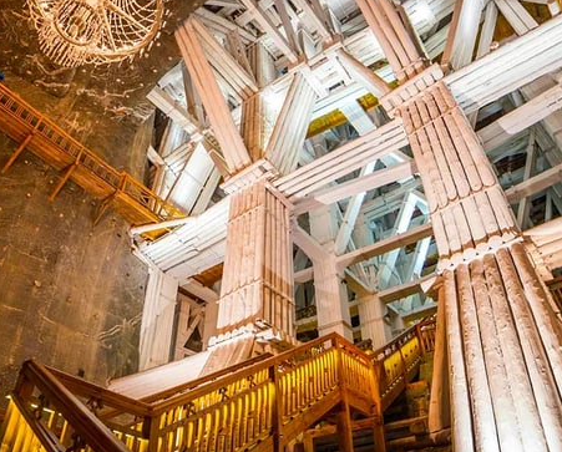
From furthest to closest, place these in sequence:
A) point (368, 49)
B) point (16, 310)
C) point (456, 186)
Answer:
point (368, 49) → point (16, 310) → point (456, 186)

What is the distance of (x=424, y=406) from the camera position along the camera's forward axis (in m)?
5.81

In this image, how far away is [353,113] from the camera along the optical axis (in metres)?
10.8

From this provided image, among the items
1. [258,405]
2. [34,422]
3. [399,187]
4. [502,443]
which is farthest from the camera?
[399,187]

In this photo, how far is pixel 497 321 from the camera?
3.57 meters

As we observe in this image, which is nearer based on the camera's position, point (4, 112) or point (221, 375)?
point (221, 375)

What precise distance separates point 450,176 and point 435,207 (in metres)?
0.52

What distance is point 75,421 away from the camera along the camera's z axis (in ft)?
7.07

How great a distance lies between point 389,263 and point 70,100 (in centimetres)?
978

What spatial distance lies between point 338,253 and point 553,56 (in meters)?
7.02

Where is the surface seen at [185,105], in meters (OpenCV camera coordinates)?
(-2.96, -3.94, 13.06)

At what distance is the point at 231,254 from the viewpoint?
7.52 metres

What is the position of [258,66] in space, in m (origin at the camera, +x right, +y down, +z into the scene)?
(-0.55, -4.65, 11.32)

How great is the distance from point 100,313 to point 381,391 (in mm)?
6155

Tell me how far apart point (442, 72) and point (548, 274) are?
3.83 m

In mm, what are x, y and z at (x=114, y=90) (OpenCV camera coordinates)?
(-4020, -3399, 10307)

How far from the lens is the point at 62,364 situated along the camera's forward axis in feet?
26.0

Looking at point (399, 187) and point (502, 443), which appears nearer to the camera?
point (502, 443)

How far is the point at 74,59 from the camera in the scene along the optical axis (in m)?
6.04

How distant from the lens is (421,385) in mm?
6274

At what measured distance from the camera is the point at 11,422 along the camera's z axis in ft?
8.96

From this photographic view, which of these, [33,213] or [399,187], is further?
[399,187]

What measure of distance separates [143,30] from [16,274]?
4911 millimetres
